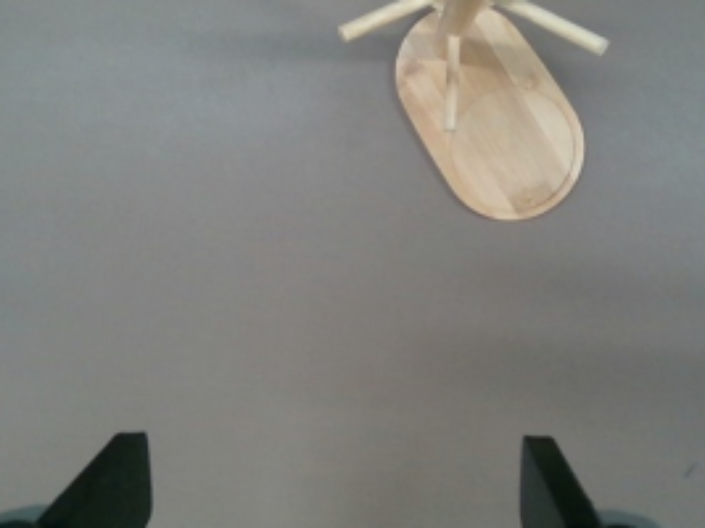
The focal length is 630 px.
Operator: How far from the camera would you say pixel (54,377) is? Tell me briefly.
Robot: From the lens, pixel (54,377) is about 26.3 in away.
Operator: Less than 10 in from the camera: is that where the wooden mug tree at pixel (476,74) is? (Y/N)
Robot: N
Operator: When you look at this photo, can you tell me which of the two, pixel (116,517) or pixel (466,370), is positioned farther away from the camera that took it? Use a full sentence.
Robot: In terms of distance to the camera, between pixel (116,517) and pixel (466,370) the larger belongs to pixel (466,370).
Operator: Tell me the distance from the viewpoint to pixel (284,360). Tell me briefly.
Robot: The camera is separated from pixel (284,360) by 25.7 in.
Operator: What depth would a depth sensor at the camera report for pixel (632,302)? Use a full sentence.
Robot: The estimated depth of pixel (632,302) from the camera is 24.5 in.
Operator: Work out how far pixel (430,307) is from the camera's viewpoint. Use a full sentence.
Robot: The estimated depth of pixel (430,307) from the camera is 25.0 in.
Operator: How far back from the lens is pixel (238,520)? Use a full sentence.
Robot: Relative to the camera, pixel (238,520) sits at a depth of 26.8 in.
